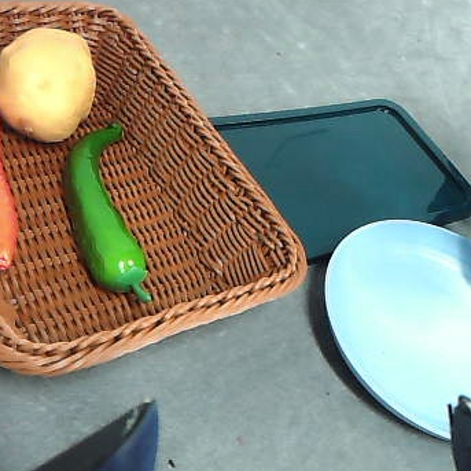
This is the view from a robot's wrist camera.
> I want to know the distance between the gripper fingertips and the blue plate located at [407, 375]. Use centimetres.
32.5cm
> I want to know the distance between the gripper fingertips and the round yellow fruit. Use centimetres.
36.5cm
> I want to know the distance between the gripper fingertips and the pepper. Use centimetres.
29.5cm
> I want to know the distance between the gripper fingertips and the wicker basket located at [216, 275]. Use centimetres.
30.7cm
